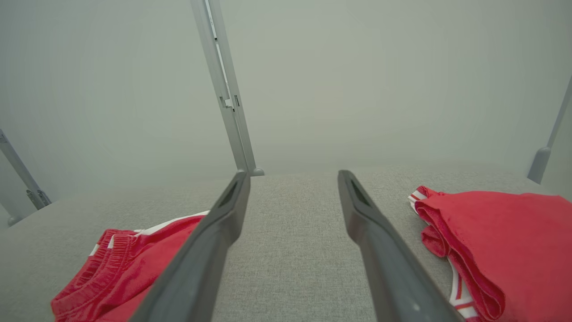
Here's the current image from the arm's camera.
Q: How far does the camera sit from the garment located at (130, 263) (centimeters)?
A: Estimated at 24.9 cm.
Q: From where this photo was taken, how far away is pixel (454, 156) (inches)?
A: That's 27.0 in.
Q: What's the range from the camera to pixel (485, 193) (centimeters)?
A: Its depth is about 27.1 cm.
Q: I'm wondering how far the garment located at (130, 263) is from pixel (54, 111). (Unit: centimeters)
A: About 92.3 cm, straight-line.
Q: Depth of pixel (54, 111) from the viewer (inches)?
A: The camera is 31.0 in from pixel (54, 111).
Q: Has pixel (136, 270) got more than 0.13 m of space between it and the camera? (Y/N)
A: Y.
